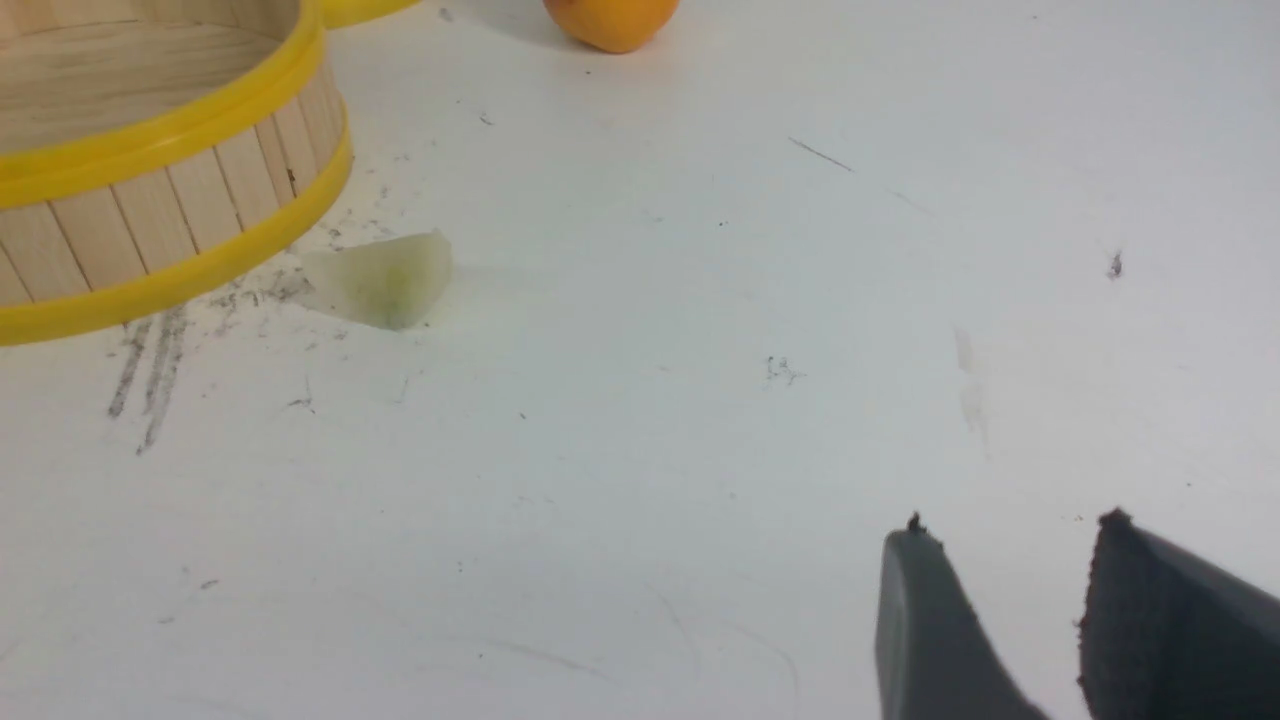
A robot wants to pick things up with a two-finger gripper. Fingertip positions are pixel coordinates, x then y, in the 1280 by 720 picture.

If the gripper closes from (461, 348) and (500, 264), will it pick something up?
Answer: No

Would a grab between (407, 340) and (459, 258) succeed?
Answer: Yes

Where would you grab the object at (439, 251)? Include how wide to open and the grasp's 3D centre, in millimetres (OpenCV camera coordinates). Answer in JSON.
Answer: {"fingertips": [[326, 326], [488, 263]], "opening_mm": 64, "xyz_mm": [-92, -31, 336]}

